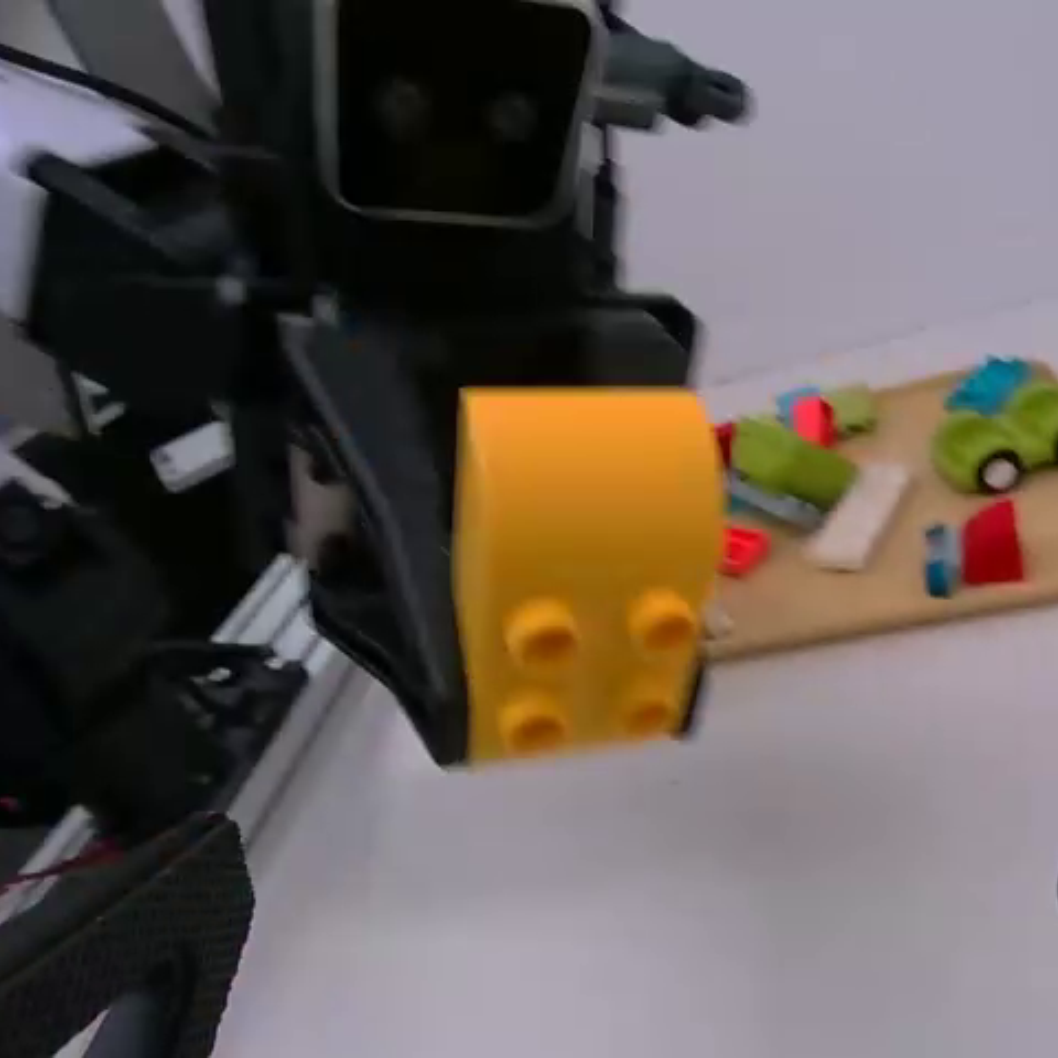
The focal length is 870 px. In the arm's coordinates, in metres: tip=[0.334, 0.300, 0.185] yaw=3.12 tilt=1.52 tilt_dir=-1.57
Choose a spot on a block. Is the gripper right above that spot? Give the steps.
Block: at (583, 552)
Spot straight below the gripper: below the image
Gap right in the image ≈ -0.001 m
Gap up in the image ≈ 0.026 m
Image right, in the arm's axes = (cos(yaw), sin(yaw)) = (cos(3.12), sin(3.12)) = (-1.000, 0.022)
Image up, in the arm's axes = (-sin(yaw), cos(yaw)) = (-0.022, -1.000)
Move = gap right × image right + gap up × image up = -0.001 × (-1.000, 0.022) + 0.026 × (-0.022, -1.000) = (0.000, -0.026) m
New position = tip + move = (0.334, 0.300) + (0.000, -0.026) = (0.334, 0.274) m
Length of the move = √(0.000² + (-0.026)²) = 0.026 m
Lined up (within 0.02 m)? 0.026 ≥ 0.02, so no
